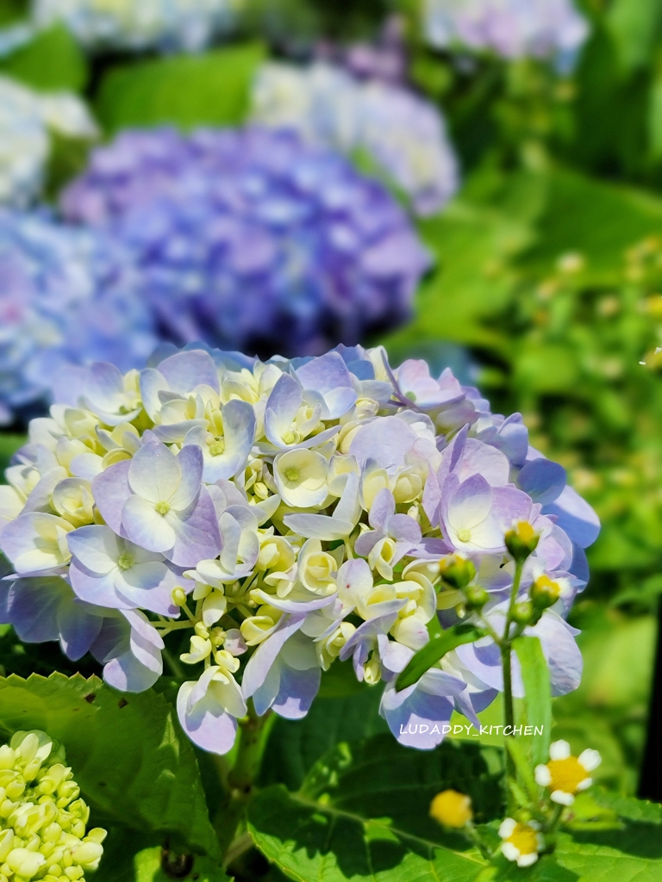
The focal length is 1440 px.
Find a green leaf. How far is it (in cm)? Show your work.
Location: (181, 89)
Endpoints: (96, 105), (252, 77)
Size in pixels = √((252 − 96)² + (105 − 77)²) = 158 px
True size ≈ 9.9 cm
Distance = focal length × true size / size in pixels = 1440 × 9.9 / 158 = 90.2 cm
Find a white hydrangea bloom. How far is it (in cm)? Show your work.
Location: (362, 125)
Endpoints: (258, 72), (457, 173)
Size in pixels = √((457 − 258)² + (173 − 72)²) = 223 px
True size ≈ 13.9 cm
Distance = focal length × true size / size in pixels = 1440 × 13.9 / 223 = 89.8 cm
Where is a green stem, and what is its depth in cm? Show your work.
Location: (509, 680)
Endpoints: (509, 814), (518, 560)
Size in pixels = √((518 − 509)² + (814 − 560)²) = 254 px
True size ≈ 7.3 cm
Distance = focal length × true size / size in pixels = 1440 × 7.3 / 254 = 41.4 cm
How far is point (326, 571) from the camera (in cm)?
42.5
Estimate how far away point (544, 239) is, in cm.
85.4
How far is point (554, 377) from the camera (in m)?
0.756
